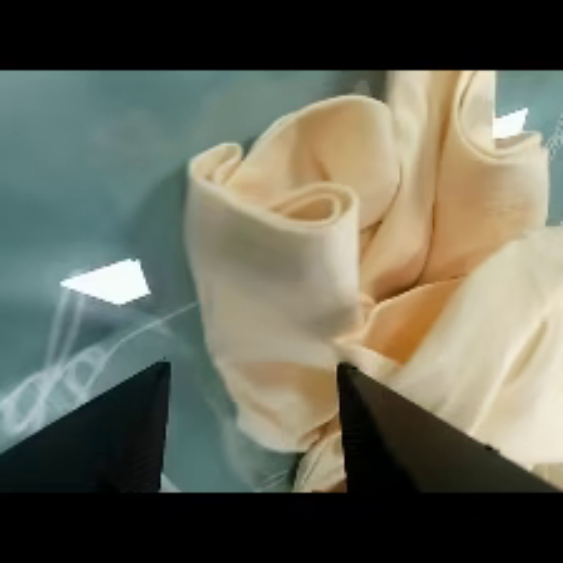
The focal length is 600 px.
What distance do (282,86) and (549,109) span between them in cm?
21.9

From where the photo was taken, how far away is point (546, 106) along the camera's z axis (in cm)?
33.5

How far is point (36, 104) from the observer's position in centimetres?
13.7

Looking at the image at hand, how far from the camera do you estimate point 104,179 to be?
0.515ft

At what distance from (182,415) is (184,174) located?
87mm

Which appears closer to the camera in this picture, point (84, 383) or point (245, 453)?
point (84, 383)

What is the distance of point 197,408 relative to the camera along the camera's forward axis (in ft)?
0.71

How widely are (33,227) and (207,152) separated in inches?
2.00

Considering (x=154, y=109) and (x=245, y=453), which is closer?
(x=154, y=109)

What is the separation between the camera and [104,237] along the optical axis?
16.3 cm

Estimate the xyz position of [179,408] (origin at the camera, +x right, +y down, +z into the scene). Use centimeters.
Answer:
(-2.9, 4.1, 20.9)

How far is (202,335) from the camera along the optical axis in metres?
0.20

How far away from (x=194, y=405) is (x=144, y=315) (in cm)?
4.8

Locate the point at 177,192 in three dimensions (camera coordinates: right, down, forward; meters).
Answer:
(-0.025, -0.029, 0.176)

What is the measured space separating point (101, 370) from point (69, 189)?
56mm

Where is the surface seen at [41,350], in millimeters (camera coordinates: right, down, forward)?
(-59, 16, 161)

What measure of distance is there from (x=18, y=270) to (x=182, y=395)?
0.08 m

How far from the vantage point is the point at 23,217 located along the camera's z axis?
14.4cm

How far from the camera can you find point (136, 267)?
0.571 feet

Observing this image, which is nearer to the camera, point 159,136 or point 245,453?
point 159,136

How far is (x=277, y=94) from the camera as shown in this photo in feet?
0.61
